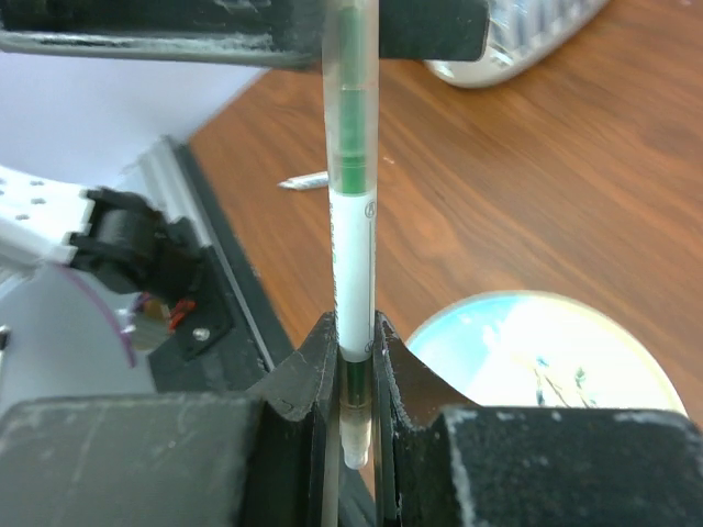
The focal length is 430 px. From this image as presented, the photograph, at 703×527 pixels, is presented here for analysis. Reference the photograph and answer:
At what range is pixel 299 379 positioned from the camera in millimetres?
89

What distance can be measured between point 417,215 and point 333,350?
337mm

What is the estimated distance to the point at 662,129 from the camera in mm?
364

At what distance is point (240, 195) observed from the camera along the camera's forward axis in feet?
1.847

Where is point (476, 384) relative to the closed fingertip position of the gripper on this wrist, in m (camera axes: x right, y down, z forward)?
(0.091, 0.071, 0.184)

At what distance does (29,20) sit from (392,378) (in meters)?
0.095

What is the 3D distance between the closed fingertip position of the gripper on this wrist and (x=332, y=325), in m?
0.021

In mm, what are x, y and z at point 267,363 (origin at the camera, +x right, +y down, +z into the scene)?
(-94, 94, 436)

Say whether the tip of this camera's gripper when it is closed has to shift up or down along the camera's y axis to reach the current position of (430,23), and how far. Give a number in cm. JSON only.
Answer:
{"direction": "up", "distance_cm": 8.4}

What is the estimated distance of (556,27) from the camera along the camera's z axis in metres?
0.396

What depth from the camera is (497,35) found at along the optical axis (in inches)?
15.10

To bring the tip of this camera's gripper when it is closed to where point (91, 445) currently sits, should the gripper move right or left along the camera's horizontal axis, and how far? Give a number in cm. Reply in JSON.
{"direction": "left", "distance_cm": 1.9}

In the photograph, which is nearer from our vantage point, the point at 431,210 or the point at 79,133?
the point at 431,210

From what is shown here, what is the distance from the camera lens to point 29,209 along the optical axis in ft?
1.193

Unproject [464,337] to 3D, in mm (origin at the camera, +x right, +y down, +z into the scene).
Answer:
(85, 55, 353)

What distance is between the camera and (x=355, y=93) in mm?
75

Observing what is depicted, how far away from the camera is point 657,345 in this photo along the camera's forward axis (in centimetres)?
30.1

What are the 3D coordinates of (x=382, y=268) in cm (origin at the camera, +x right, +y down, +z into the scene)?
(2.2, -0.2, 42.3)

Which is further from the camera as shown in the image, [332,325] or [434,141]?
[434,141]

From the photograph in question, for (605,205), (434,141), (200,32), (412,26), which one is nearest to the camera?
(200,32)

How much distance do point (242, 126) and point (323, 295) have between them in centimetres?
32.9

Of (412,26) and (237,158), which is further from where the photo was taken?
(237,158)

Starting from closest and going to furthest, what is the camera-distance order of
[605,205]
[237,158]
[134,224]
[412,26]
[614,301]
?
[412,26] → [614,301] → [605,205] → [134,224] → [237,158]

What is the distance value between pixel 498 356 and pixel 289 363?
0.271 meters

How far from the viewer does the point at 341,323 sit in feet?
0.354

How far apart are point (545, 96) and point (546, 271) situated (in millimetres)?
192

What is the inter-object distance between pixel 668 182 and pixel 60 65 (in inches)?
27.42
